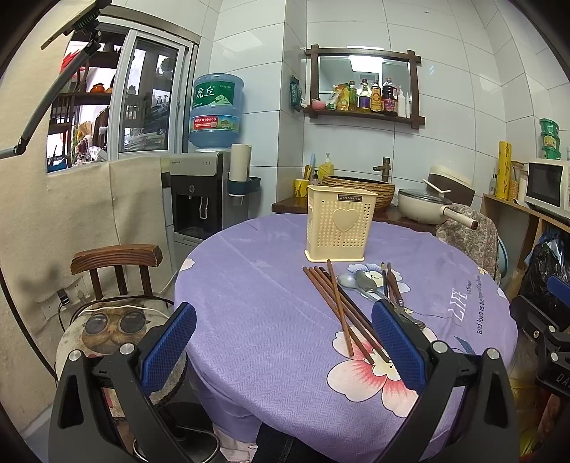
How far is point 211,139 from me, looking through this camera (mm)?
Maybe 905 millimeters.
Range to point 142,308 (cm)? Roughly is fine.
Approximately 41 centimeters.
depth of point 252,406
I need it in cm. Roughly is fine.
It's about 16 centimeters away.
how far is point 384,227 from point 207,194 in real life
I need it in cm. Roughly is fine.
Approximately 74 centimeters.
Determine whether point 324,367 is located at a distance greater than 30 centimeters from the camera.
no
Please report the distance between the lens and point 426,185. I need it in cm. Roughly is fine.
Somewhere near 113 centimeters.
